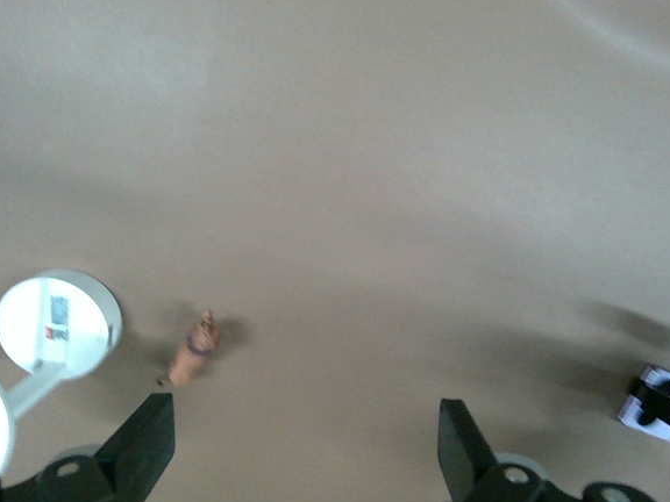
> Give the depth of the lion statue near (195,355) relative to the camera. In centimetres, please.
around 47.0 centimetres
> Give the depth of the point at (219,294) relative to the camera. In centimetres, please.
around 51.8 centimetres
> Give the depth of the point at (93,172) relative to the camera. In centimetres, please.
around 47.9 centimetres
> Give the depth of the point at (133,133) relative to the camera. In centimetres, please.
around 47.2 centimetres
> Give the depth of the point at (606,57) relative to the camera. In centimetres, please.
around 47.8 centimetres
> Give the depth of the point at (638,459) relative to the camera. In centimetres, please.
around 60.0 centimetres
